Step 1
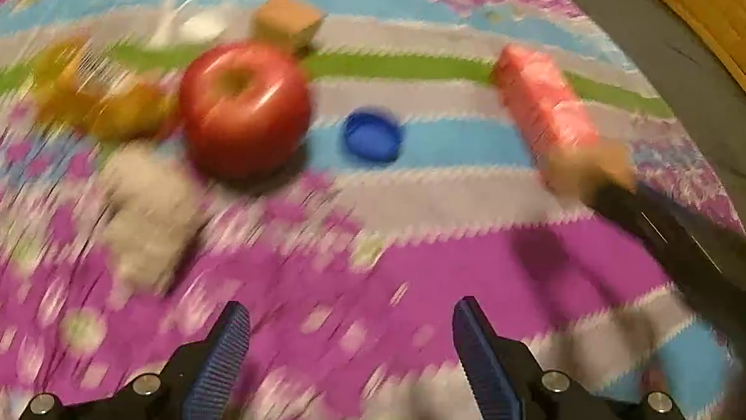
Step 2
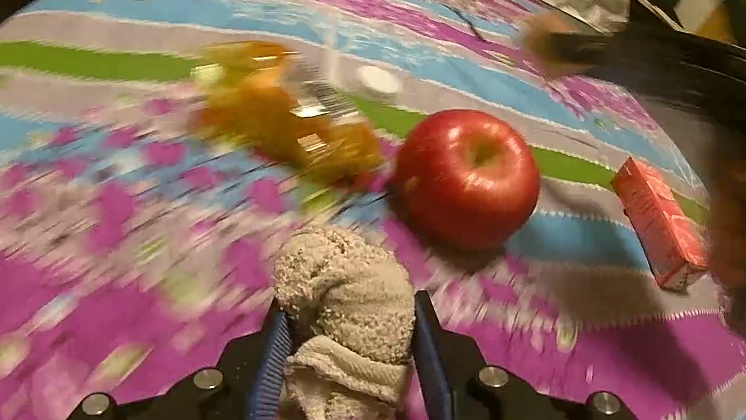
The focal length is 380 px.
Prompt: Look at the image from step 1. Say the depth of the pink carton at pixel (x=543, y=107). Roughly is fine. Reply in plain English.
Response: Relative to the camera, the pink carton at pixel (x=543, y=107) sits at a depth of 26cm.

